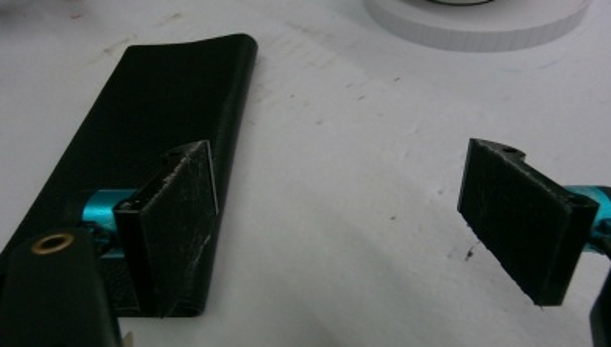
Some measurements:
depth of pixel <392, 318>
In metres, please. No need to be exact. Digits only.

0.13

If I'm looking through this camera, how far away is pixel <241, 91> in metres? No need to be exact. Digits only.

0.21

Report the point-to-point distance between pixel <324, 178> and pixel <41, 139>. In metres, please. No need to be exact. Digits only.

0.19

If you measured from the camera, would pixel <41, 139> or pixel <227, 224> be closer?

pixel <227, 224>

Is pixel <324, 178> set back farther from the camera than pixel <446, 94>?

No

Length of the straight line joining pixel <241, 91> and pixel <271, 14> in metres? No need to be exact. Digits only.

0.12

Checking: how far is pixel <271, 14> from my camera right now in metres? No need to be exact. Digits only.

0.29

